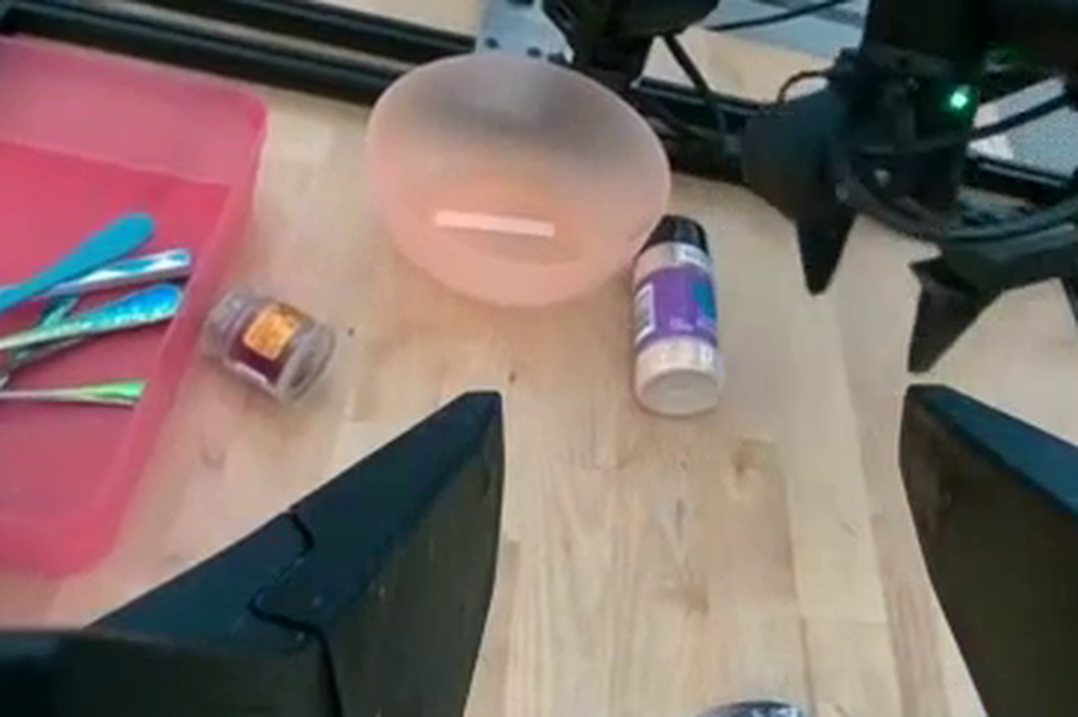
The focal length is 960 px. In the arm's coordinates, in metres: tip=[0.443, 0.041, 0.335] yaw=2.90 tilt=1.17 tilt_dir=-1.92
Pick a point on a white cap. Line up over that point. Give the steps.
White cap: pixel (677, 388)
Spot straight below the gripper: below the image
Error right in the image ≈ 0.103 m
Error up in the image ≈ 0.252 m
Image right, in the arm's axes = (cos(yaw), sin(yaw)) = (cos(2.90), sin(2.90)) = (-0.971, 0.239)
Image up, in the arm's axes = (-sin(yaw), cos(yaw)) = (-0.239, -0.971)
Move = error right × image right + error up × image up = 0.103 × (-0.971, 0.239) + 0.252 × (-0.239, -0.971) = (-0.160, -0.220) m
Target = tip + move = (0.443, 0.041) + (-0.160, -0.220) = (0.283, -0.179) m
Distance to move = √((-0.160)² + (-0.220)²) = 0.272 m
Lined up before moving (within 0.02 m)? 0.272 ≥ 0.02, so no
